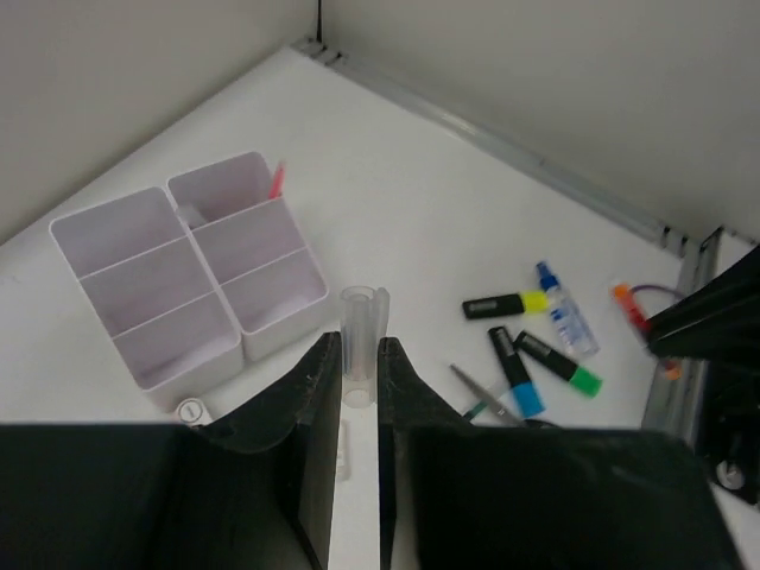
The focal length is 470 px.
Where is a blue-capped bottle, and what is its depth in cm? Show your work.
Pixel: (571, 325)
Edges: (539, 262), (586, 356)
Apparent size = √((586 − 539)² + (356 − 262)²) = 105 px
True size ≈ 12.7 cm
Distance from the camera = focal length × true size / apparent size = 470 × 12.7 / 105 = 56.8 cm
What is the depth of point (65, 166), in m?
0.512
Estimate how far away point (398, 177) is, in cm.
64.2
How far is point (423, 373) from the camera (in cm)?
50.3
